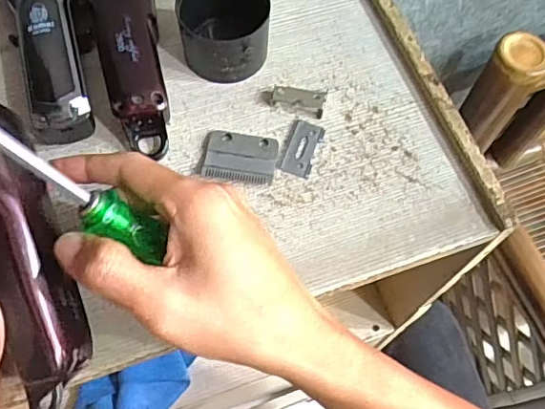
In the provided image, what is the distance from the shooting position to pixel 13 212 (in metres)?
0.267

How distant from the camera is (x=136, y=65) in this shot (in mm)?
345

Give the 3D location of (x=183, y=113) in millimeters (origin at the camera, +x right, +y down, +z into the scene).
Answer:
(-60, -62, 374)

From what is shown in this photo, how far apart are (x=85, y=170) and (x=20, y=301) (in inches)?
2.85

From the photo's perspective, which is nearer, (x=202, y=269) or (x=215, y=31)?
(x=202, y=269)

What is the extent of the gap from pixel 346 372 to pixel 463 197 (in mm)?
146

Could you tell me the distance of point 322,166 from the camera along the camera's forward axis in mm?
360

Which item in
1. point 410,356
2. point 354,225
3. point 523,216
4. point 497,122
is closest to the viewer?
point 354,225

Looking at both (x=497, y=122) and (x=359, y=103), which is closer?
(x=359, y=103)

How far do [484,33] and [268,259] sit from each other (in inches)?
24.26

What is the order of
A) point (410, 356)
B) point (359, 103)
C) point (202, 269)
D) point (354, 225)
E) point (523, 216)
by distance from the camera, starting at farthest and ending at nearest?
1. point (523, 216)
2. point (410, 356)
3. point (359, 103)
4. point (354, 225)
5. point (202, 269)

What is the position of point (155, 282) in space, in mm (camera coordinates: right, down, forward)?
(-53, 35, 249)

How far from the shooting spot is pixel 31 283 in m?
0.267

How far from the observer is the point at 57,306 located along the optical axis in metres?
0.274

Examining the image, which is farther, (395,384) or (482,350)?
(482,350)

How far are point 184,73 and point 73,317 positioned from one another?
18.9 cm

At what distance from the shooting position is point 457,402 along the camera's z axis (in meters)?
0.324

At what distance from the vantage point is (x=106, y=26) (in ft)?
1.147

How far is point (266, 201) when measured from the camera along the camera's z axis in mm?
350

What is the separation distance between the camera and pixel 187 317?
0.820 ft

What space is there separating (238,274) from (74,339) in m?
0.095

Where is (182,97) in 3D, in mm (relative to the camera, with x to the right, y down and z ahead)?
(-62, -73, 379)
